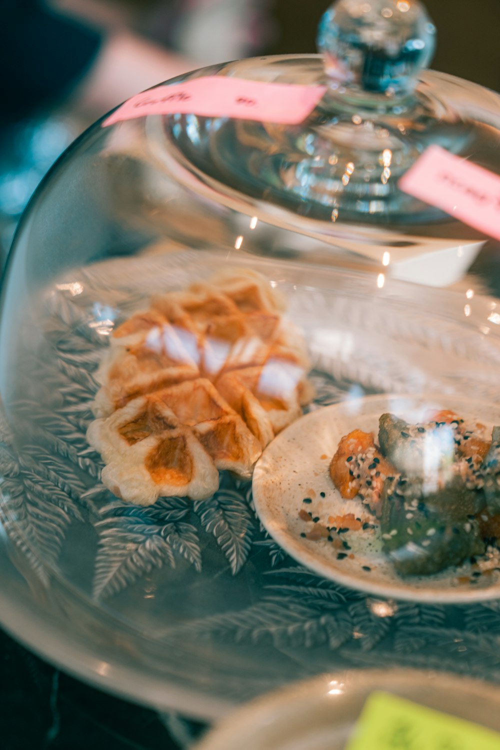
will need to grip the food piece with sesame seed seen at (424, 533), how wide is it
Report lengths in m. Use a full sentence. The food piece with sesame seed seen at (424, 533) is roughly 0.038 metres across.
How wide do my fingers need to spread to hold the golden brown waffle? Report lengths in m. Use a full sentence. A grasp on the golden brown waffle requires a jaw opening of about 0.100 metres.
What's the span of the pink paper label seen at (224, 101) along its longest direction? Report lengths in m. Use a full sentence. The true length of the pink paper label seen at (224, 101), not its pixel size, is 0.086 metres.
